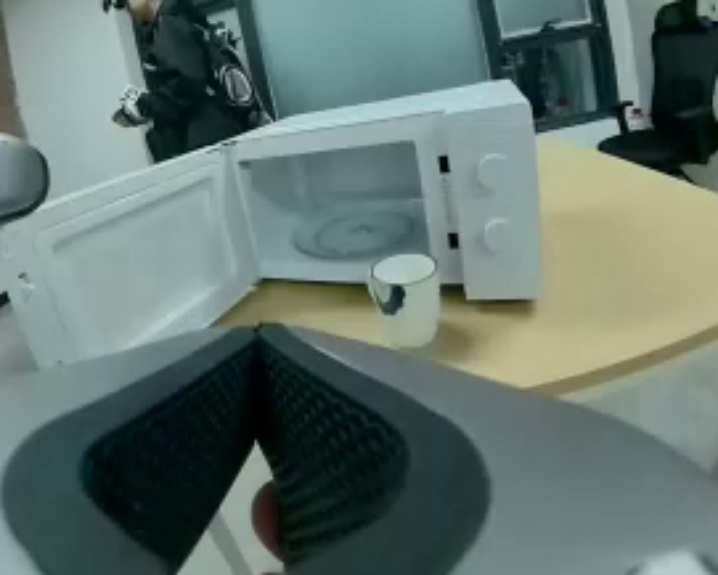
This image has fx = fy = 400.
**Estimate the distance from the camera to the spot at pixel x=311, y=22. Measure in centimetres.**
233.8

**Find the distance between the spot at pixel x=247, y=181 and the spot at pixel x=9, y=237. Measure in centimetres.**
37.3

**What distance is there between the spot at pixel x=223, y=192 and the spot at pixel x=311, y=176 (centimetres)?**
28.9

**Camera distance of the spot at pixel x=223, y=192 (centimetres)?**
56.3

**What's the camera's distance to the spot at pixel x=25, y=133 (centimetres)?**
247.2

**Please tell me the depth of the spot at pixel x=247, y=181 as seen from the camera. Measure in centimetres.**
60.5

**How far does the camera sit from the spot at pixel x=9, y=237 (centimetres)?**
29.2

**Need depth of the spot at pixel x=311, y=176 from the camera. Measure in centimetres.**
81.7

